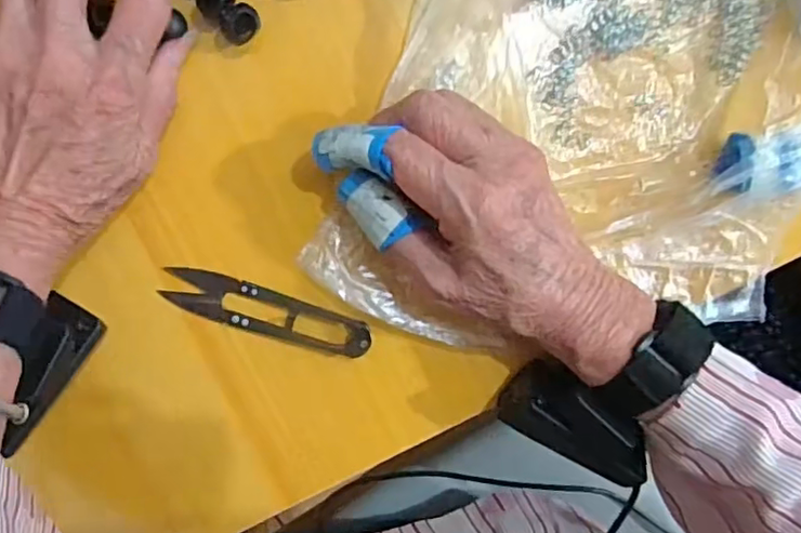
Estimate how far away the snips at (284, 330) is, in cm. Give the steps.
Edge pixels: (167, 274), (372, 339)
Real size ~ 10.5 cm
Apparent size = sqrt((372 - 167)**2 + (339 - 274)**2) = 215 px
Focal length ~ 640 px
Depth = focal length * real size / apparent size = 640 * 10.5 / 215 = 31.3 cm
